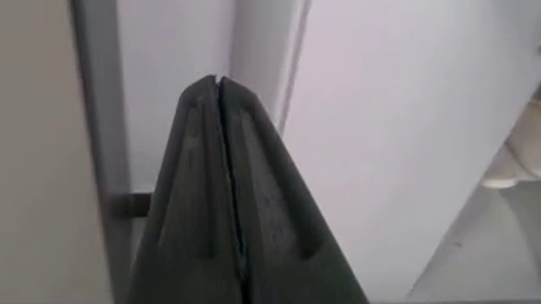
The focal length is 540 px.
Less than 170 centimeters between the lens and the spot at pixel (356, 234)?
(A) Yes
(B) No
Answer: (A)
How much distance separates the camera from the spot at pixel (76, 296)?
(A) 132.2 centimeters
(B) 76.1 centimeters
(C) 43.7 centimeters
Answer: (B)
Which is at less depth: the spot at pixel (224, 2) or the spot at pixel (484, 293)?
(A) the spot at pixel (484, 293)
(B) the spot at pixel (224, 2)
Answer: (B)
